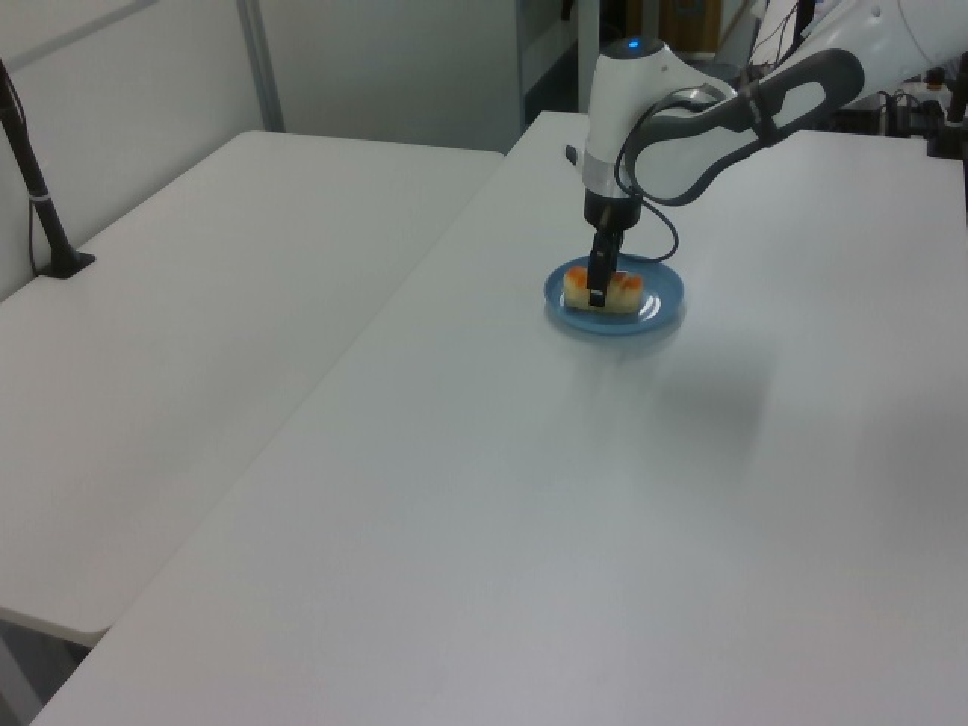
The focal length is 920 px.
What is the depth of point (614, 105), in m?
1.067
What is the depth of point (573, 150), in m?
1.185
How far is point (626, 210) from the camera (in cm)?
117.0
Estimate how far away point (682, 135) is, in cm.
97.3
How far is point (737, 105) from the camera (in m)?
0.938
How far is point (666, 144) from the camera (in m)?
0.981
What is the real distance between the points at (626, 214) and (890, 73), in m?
0.360
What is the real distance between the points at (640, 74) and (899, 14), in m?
0.276
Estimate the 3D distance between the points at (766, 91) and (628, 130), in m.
0.197
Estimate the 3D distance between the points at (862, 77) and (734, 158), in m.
0.142
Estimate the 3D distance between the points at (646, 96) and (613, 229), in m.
0.186
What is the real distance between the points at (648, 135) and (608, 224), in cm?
20.1
